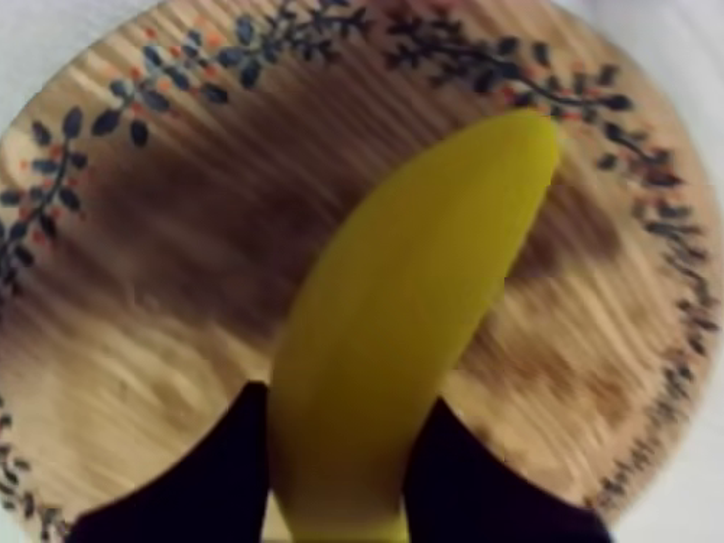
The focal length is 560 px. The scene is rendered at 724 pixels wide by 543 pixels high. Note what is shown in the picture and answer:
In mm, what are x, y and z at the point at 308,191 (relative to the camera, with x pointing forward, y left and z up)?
(156, 15, 22)

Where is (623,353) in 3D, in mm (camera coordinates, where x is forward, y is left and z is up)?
(197, -100, -31)

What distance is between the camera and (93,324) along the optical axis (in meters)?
0.162

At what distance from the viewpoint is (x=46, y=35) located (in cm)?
12.6

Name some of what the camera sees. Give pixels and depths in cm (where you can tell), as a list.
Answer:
- banana (414, 311)
- board (146, 332): 16.8 cm

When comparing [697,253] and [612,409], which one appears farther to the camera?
[612,409]

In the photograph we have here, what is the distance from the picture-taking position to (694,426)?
23.7cm

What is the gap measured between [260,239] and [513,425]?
0.122m

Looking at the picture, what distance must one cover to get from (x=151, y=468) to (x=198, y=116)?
132mm

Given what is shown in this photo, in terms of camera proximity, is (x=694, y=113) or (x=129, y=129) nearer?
(x=129, y=129)

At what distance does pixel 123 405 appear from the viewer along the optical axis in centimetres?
17.8

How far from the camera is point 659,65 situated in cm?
15.5

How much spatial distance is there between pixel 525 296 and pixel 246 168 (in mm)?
99

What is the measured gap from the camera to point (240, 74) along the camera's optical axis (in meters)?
0.134

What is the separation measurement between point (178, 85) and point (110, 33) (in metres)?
0.023

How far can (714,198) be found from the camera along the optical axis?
6.61 inches

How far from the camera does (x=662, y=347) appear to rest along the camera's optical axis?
0.645 feet

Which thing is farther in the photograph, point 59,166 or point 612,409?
point 612,409
